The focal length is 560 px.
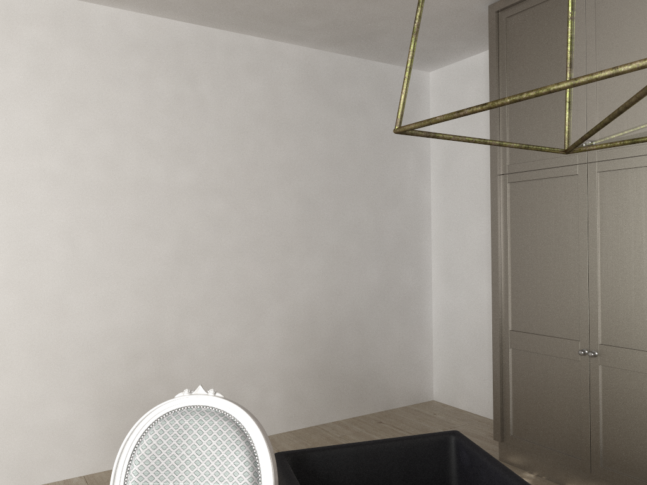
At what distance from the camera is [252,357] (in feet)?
10.8

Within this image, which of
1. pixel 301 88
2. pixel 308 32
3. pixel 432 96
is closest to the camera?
pixel 308 32

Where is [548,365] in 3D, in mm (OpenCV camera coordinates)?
(1070, 587, 2662)

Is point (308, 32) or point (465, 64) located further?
point (465, 64)

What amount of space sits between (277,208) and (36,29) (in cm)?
154

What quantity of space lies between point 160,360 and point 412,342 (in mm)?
1780

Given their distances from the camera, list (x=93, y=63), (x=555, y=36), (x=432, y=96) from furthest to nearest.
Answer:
1. (x=432, y=96)
2. (x=93, y=63)
3. (x=555, y=36)

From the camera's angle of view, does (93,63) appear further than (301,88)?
No

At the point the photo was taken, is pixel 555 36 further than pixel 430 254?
No

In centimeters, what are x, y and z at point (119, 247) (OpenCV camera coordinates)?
(-106, 2, 289)

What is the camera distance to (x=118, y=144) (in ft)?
9.50

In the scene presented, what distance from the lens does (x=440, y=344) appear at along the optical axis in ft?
13.1

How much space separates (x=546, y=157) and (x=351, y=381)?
1870mm

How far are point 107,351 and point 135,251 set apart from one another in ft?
1.74

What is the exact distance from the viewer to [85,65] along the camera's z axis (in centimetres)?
281

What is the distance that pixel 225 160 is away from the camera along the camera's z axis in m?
3.21

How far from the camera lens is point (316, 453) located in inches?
59.3

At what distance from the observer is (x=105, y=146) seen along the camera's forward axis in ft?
9.38

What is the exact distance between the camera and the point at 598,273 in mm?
2439

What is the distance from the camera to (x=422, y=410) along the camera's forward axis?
12.5 ft

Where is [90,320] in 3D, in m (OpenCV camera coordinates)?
(-1.17, 0.39, 2.82)

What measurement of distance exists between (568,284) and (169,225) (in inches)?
80.1

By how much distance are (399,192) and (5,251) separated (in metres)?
2.41
